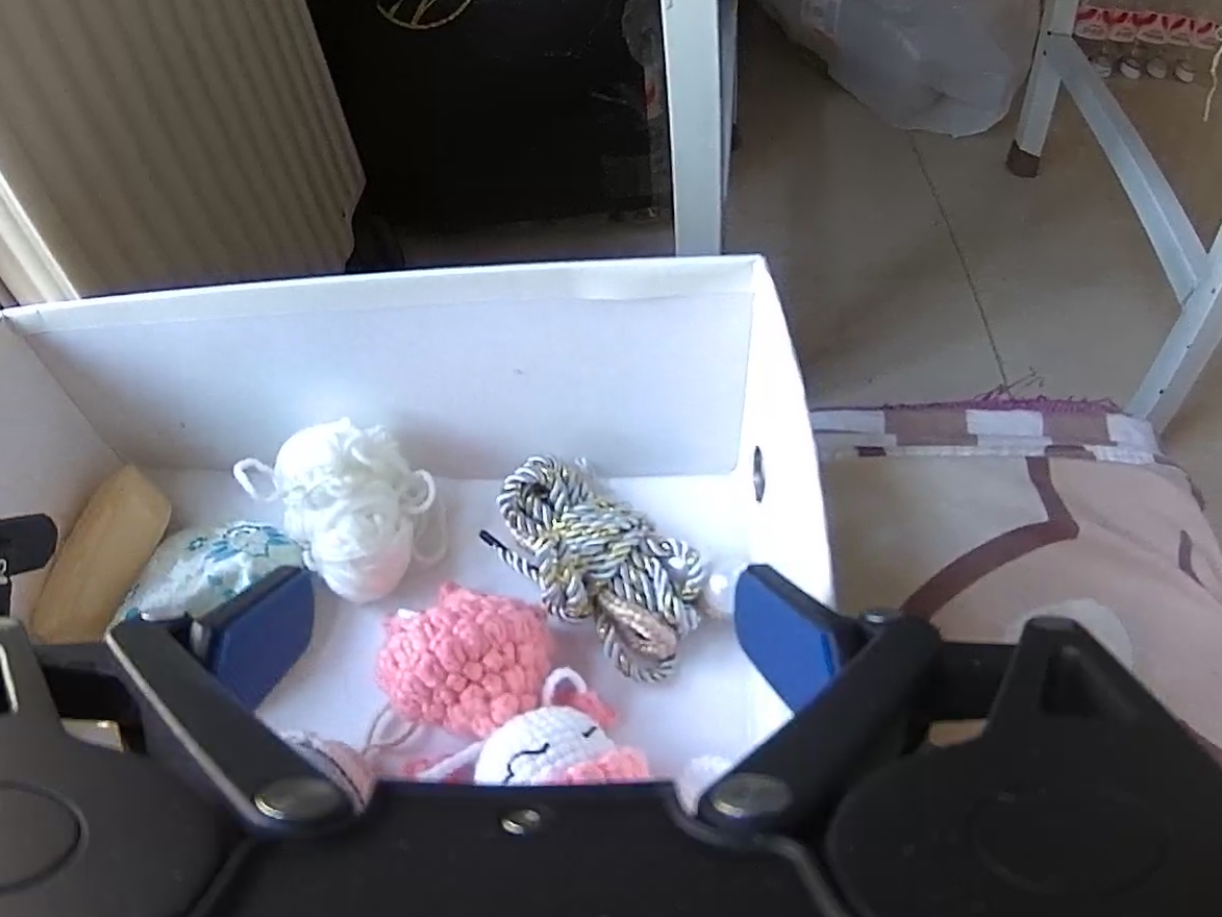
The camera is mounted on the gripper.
the black bag z-depth (m): 0.587
width (the white yarn ball) (m): 0.066
Distance (the pale wooden block at [104, 558], the blue floral pouch at [214, 563]) (m): 0.060
est. distance the white cardboard box at [391, 339] to the patterned cushion at [1068, 558] (m): 0.274
Distance (the white yarn ball at [349, 505], the cream hard-shell suitcase at [99, 5]) (m): 0.281
